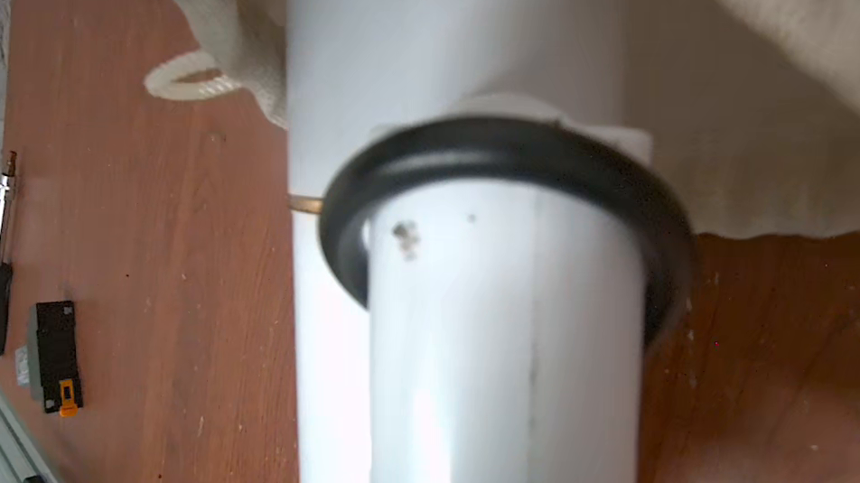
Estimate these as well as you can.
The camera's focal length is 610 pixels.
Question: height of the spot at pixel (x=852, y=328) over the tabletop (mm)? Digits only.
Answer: 0

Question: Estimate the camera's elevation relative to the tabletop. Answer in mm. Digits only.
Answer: 152

